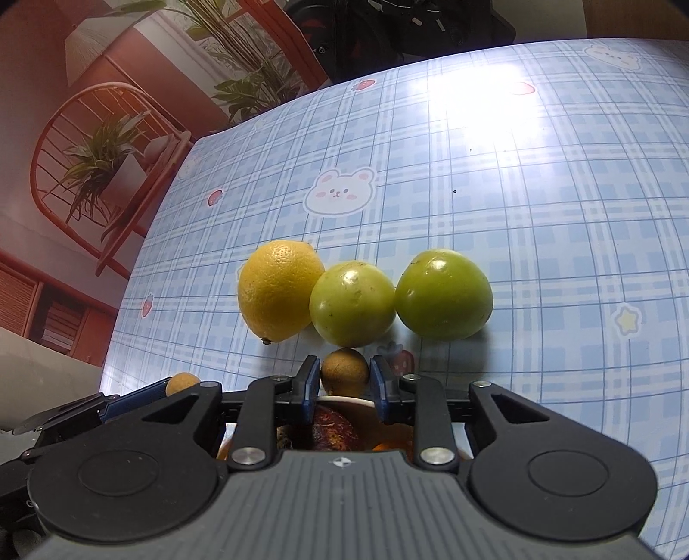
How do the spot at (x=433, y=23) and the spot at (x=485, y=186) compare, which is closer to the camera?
The spot at (x=485, y=186)
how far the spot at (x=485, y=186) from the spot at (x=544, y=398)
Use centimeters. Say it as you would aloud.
Thirteen centimetres
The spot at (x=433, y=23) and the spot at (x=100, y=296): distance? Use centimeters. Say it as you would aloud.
One hundred seventeen centimetres
